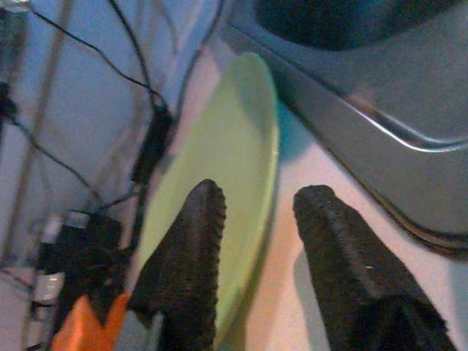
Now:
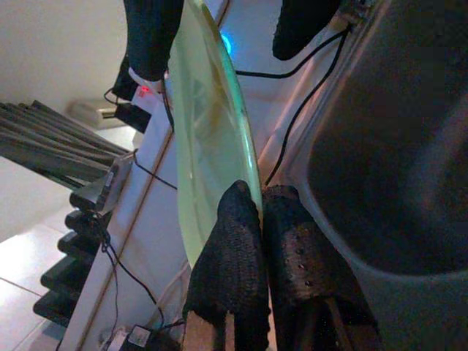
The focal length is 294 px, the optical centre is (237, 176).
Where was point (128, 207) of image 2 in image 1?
[32, 76]
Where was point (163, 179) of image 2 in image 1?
[76, 36]
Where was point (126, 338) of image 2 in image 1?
[63, 224]
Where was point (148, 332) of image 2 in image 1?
[86, 215]
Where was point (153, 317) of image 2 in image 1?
[89, 199]
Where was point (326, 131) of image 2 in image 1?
out of view
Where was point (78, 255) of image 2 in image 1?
out of view
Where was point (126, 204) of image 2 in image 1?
[30, 72]
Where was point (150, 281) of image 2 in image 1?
[78, 164]
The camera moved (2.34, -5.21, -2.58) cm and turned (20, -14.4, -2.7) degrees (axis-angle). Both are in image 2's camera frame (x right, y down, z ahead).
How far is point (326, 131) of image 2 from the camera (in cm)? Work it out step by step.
In image 1: out of view, so can't triangulate
Estimated depth ≈ 41.0 cm
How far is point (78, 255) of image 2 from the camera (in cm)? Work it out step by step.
In image 1: out of view, so can't triangulate
Estimated depth ≈ 66.7 cm
